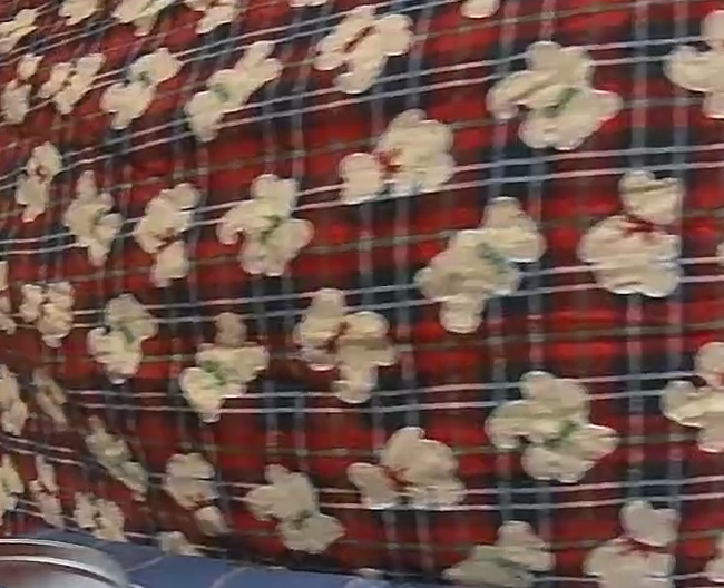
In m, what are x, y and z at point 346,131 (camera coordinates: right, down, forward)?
(-0.015, -0.111, 0.465)

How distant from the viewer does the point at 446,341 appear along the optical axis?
435mm

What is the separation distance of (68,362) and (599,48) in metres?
0.49

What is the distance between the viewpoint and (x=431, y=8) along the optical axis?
0.45 metres

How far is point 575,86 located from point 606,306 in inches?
5.56

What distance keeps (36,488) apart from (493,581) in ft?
1.67

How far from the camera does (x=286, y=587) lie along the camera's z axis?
0.46 metres

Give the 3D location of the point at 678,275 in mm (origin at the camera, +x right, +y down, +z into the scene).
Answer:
(185, -16, 378)

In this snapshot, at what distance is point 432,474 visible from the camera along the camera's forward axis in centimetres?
44.2

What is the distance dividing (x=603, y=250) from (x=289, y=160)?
226mm

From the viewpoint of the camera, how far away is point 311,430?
47.6cm

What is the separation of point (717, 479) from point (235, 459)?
1.137 ft

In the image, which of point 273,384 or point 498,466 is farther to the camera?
point 273,384

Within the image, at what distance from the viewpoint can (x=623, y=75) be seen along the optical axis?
0.39m

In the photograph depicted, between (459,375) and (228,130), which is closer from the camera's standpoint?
(459,375)

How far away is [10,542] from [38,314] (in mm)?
251

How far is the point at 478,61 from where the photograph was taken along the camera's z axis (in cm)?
42.8

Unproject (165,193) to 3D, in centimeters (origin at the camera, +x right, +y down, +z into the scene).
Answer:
(-16.0, -8.5, 53.3)

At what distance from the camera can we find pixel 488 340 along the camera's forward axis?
424mm

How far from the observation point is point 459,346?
1.418ft

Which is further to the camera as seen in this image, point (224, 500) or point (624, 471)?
point (224, 500)
